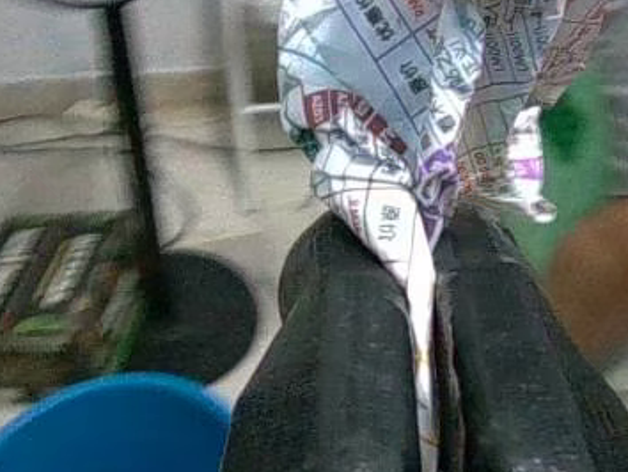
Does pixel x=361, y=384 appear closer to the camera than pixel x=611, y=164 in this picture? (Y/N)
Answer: Y.
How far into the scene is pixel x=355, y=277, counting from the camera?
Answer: It's 2.8 in away.
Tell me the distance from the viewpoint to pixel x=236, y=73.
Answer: Roughly 50.1 in from the viewpoint.
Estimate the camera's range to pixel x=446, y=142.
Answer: Its depth is about 3.0 in.
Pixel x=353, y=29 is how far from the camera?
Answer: About 3.0 in.
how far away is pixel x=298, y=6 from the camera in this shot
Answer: It's roughly 3.1 in from the lens.
